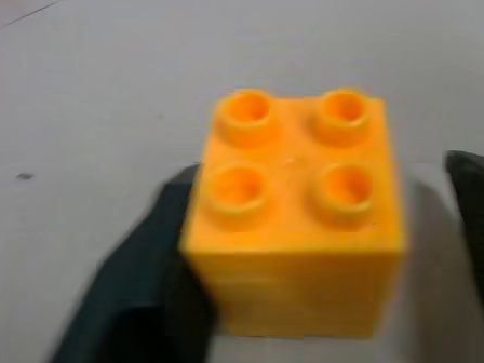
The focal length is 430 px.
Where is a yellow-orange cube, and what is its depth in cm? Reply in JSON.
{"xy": [293, 237], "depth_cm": 6.2}
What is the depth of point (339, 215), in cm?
6.2
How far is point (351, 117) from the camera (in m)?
0.077
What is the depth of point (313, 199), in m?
0.065
